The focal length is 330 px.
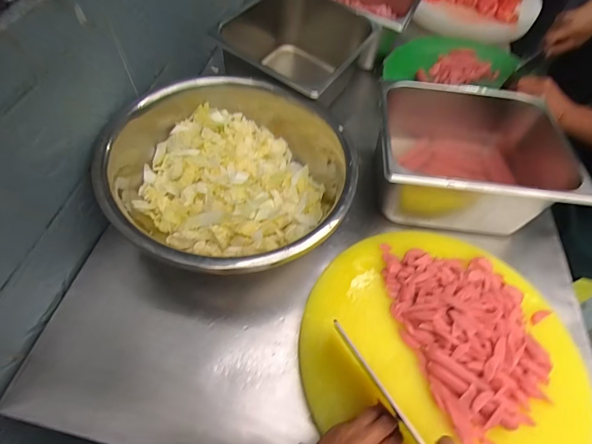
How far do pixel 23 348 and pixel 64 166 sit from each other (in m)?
0.24

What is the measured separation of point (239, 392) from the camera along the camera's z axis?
1.429ft

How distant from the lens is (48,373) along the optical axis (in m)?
0.45

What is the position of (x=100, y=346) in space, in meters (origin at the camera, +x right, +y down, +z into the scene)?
(-0.315, 0.199, 0.528)

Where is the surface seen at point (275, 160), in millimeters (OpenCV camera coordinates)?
(-39, -120, 638)

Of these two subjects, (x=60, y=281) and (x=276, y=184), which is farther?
(x=276, y=184)

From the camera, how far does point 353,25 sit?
0.75 m

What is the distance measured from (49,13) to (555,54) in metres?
0.90

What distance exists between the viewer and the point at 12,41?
322 mm

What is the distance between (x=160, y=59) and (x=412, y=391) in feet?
2.23

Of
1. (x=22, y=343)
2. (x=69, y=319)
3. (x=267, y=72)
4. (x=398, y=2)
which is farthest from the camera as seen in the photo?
(x=398, y=2)

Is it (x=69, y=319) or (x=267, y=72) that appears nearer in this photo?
(x=69, y=319)

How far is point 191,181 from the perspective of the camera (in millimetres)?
530

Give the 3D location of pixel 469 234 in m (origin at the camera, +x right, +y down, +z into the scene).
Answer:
(0.330, 0.025, 0.627)

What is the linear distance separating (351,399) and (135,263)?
409 millimetres

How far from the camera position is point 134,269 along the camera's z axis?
0.57m

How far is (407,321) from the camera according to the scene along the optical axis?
18.70 inches

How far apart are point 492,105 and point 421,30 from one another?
397 mm

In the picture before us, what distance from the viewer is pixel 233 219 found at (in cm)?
50.1

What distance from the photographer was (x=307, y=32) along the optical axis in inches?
30.79

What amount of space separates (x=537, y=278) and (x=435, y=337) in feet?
0.83

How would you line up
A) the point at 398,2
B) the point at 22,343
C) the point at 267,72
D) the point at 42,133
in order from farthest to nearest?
the point at 398,2
the point at 267,72
the point at 22,343
the point at 42,133

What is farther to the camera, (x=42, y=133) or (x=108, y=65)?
(x=108, y=65)
